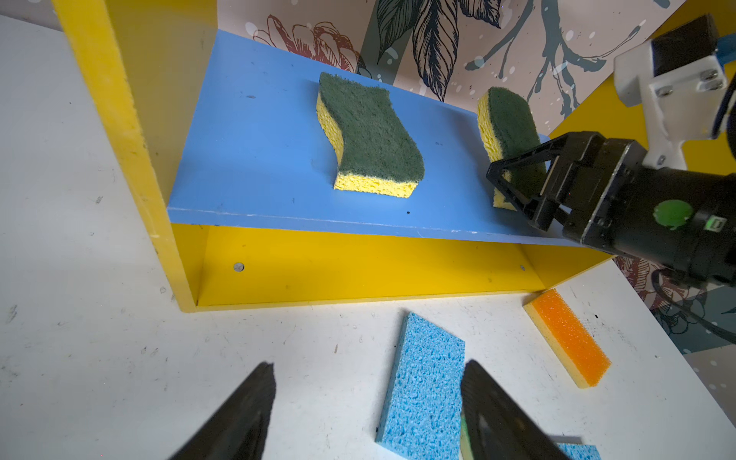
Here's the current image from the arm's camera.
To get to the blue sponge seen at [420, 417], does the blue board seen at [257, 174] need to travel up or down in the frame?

down

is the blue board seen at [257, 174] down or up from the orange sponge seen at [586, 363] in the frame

up

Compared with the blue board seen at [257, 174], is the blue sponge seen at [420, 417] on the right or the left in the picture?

right

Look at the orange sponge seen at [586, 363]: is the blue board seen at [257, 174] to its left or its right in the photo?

left

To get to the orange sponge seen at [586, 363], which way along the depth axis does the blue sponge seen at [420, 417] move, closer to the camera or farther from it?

farther

